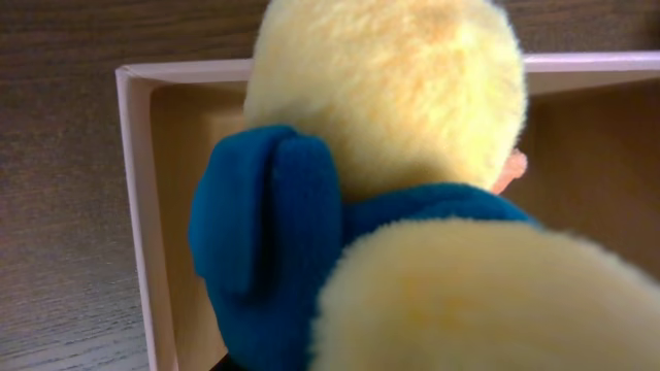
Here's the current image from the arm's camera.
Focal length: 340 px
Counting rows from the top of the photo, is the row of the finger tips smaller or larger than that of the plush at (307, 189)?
Larger.
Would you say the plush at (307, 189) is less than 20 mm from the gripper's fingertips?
No.
